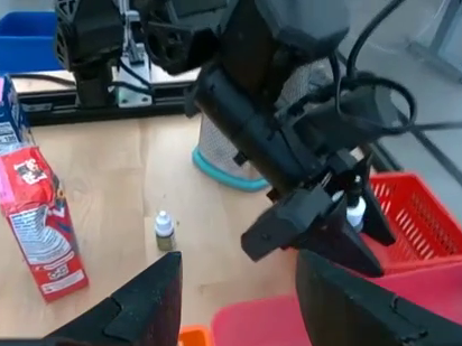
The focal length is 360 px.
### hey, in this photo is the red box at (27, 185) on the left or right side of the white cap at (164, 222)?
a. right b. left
b

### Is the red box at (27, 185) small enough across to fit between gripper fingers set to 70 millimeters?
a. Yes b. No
a

